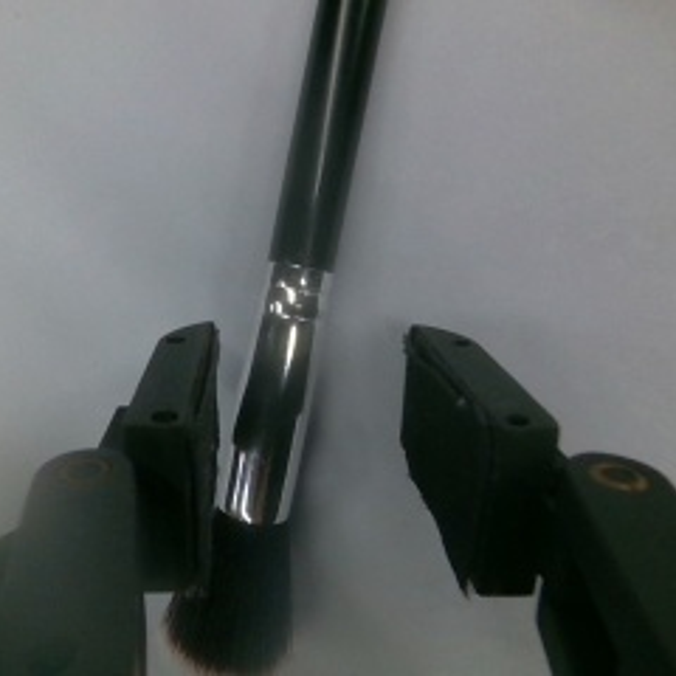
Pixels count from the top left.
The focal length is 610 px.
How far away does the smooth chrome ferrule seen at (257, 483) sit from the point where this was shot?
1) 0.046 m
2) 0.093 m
2
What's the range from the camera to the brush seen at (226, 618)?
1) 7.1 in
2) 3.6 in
2
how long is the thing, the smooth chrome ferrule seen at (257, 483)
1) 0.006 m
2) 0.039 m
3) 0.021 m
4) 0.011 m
2
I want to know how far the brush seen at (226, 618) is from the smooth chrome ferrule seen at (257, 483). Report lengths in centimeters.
2.1 cm.
